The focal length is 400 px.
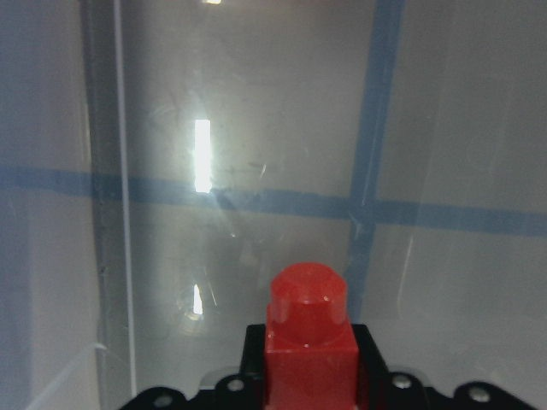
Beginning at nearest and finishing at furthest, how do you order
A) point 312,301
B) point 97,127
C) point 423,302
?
1. point 312,301
2. point 97,127
3. point 423,302

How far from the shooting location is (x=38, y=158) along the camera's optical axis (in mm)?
150

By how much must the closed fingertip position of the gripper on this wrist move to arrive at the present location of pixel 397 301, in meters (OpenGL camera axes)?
(0.039, 0.017, -0.008)

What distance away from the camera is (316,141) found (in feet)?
0.491

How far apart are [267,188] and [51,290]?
0.330 feet

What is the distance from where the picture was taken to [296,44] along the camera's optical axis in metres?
0.140

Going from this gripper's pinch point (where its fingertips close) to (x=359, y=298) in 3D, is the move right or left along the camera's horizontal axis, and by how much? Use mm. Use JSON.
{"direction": "right", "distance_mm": 23}

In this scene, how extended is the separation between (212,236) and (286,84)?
6.6cm

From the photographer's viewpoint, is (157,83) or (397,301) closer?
(157,83)

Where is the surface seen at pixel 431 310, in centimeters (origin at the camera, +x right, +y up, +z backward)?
(6.6, -4.4, -16.9)

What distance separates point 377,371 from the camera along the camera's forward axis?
0.389 ft

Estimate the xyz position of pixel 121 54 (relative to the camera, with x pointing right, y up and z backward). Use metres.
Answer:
(-0.055, 0.054, -0.141)

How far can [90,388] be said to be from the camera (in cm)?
18.0

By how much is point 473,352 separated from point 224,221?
0.124m

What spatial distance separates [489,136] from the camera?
0.487ft

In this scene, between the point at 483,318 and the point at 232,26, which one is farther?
the point at 483,318

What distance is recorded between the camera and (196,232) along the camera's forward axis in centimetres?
16.0

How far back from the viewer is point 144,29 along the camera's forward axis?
0.456 ft

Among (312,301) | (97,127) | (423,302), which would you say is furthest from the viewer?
(423,302)

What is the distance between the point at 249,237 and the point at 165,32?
8.2 centimetres

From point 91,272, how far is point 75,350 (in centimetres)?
3.9

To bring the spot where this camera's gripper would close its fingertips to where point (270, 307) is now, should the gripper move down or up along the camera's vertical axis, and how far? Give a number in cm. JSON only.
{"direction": "up", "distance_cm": 2.1}

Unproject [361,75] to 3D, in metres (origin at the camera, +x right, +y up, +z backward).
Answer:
(0.031, 0.047, -0.143)

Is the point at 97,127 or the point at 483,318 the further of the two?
the point at 483,318

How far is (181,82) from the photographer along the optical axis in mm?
144

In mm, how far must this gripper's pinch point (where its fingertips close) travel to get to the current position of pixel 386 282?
43

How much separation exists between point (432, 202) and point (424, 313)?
0.050m
